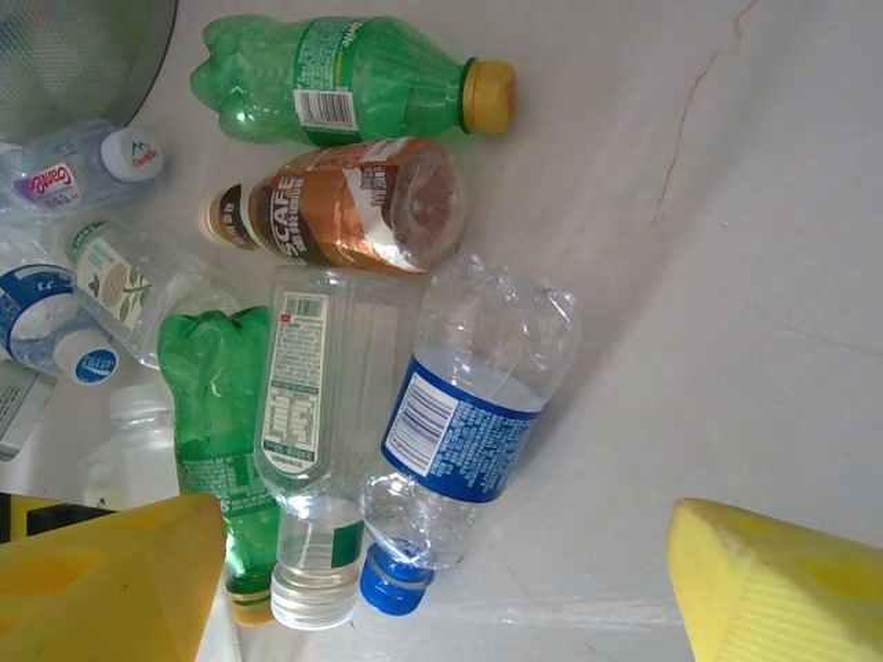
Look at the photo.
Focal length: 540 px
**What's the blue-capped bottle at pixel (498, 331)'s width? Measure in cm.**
5.1 centimetres.

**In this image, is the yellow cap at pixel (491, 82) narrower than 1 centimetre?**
No.

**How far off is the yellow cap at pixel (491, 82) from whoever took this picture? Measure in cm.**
22.9 centimetres.

